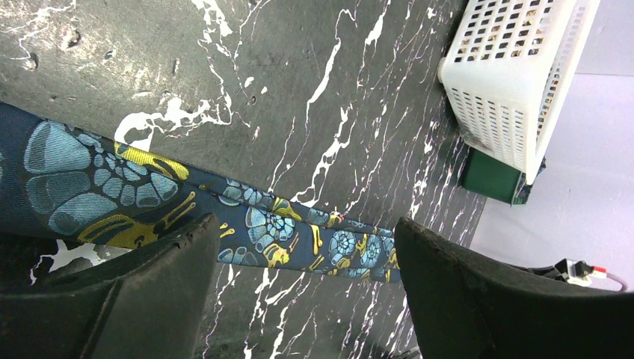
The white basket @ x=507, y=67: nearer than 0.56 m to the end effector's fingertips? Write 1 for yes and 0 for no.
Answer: 1
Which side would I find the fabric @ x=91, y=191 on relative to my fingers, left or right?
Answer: Left
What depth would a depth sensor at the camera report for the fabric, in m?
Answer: 0.120 m
